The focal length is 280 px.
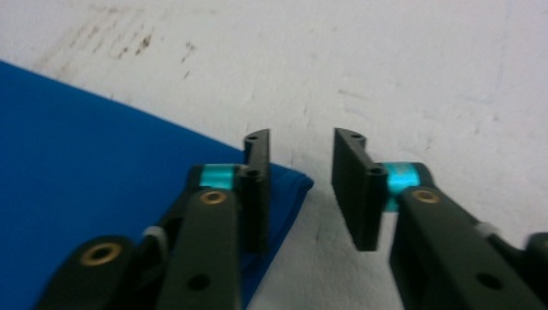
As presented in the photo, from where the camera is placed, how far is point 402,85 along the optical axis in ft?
0.429

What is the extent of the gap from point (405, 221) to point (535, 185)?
7.6 centimetres

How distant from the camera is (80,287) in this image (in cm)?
4.8

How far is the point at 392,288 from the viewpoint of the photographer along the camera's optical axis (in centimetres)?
9.6

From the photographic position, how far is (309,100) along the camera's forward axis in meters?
0.136

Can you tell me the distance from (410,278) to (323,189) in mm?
54

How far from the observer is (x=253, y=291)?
0.324 ft

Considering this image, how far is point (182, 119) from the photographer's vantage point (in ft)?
0.467

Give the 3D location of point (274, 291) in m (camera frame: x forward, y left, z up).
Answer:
(0.101, 0.000, -0.049)

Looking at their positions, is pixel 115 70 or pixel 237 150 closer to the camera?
pixel 237 150

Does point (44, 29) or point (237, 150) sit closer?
point (237, 150)

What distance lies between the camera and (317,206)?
4.42 inches

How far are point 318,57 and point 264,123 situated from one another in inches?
1.85

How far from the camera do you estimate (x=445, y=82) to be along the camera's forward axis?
5.04 inches

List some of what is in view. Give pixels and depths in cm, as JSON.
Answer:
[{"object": "blue cloth", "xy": [97, 160], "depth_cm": 13.5}]

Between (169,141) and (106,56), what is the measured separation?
8.8cm

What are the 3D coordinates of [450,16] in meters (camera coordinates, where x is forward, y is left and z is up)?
(0.145, -0.092, 0.072)
